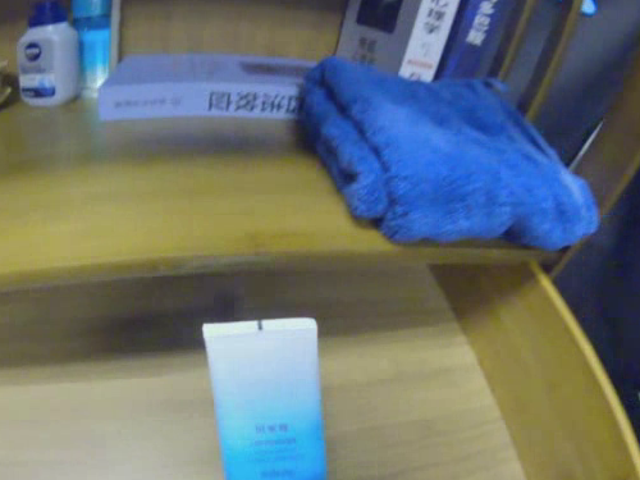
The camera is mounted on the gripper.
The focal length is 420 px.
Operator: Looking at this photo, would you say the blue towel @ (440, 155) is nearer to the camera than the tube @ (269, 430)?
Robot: Nope
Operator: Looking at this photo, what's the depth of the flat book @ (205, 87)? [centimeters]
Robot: 29.7 cm
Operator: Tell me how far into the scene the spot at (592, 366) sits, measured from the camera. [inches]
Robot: 8.1 in
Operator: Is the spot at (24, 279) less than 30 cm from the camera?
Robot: Yep
